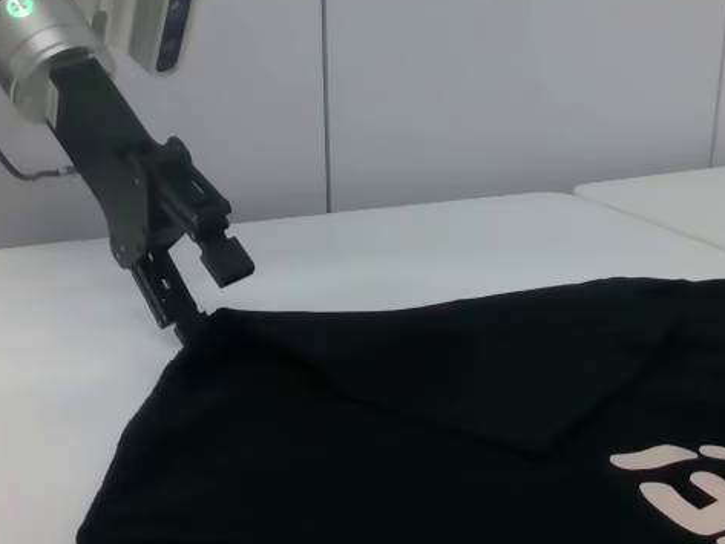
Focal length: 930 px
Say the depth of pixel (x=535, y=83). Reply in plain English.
The distance from the camera to pixel (x=535, y=83) is 86.9 cm.

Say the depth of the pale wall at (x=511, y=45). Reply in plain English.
The distance from the camera to the pale wall at (x=511, y=45) is 84.8 cm.

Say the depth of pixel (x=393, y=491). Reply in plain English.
The distance from the camera to pixel (x=393, y=491) is 35.6 cm.

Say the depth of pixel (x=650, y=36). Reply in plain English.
The distance from the camera to pixel (x=650, y=36) is 88.6 cm.

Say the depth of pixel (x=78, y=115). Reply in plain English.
The distance from the camera to pixel (x=78, y=115) is 46.1 cm.

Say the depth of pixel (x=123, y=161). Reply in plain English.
The distance from the camera to pixel (x=123, y=161) is 44.8 cm.

